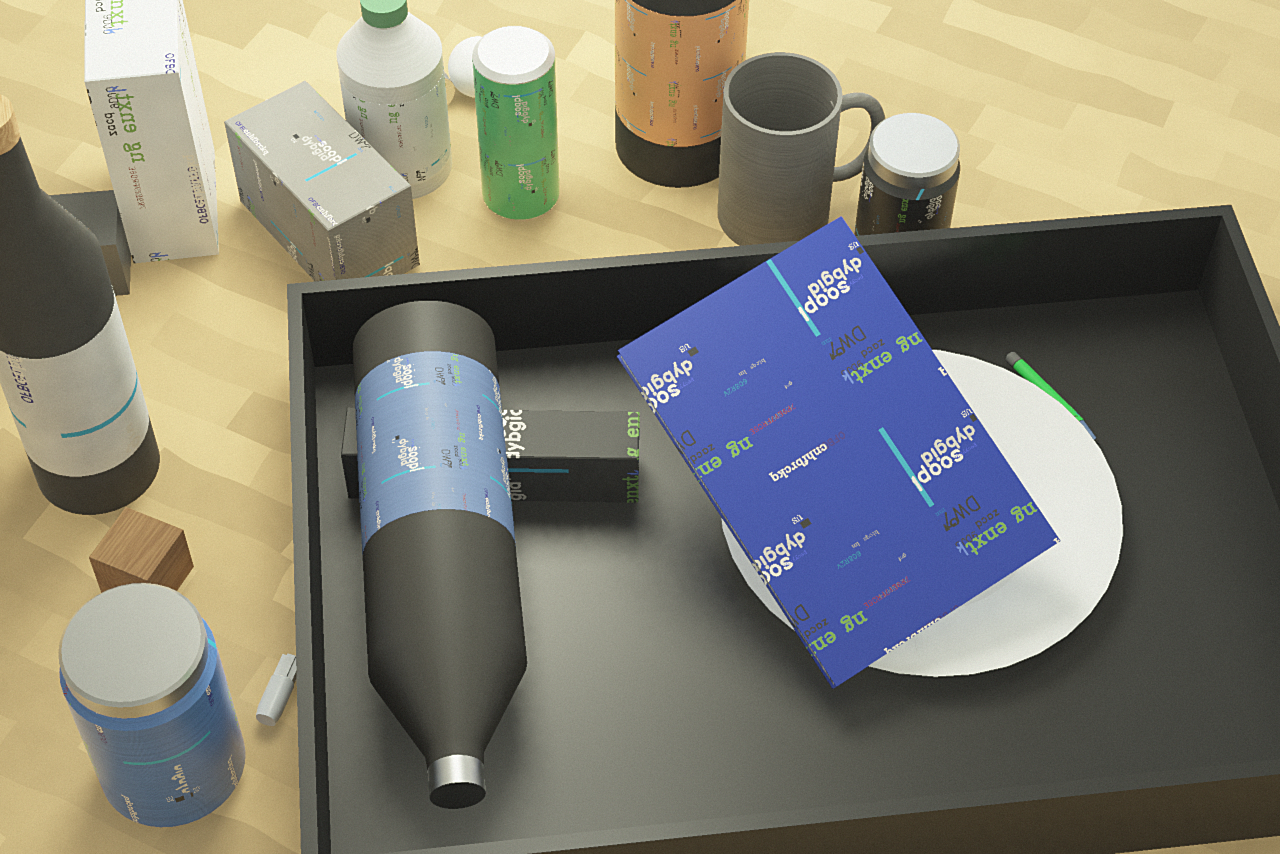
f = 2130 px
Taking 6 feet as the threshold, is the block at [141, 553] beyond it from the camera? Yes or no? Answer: no
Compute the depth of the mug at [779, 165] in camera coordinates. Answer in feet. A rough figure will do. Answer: Around 4 feet.
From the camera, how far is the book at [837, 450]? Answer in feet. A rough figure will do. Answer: About 4 feet from the camera.
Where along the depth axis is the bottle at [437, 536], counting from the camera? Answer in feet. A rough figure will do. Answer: Looks like 4 feet.
